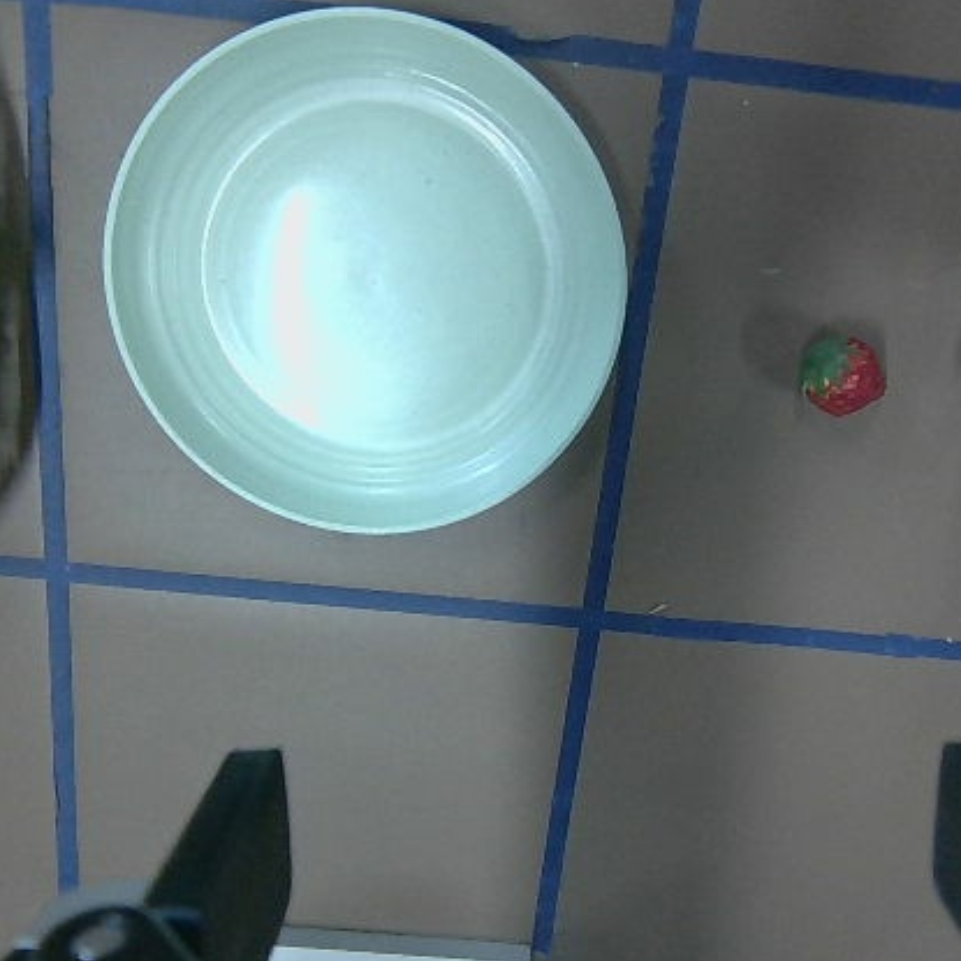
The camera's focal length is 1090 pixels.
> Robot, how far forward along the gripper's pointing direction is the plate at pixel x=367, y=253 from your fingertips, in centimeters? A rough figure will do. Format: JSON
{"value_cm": 29}
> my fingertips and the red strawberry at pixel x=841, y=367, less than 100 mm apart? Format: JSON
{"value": false}
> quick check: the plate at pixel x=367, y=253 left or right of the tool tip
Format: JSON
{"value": "left"}
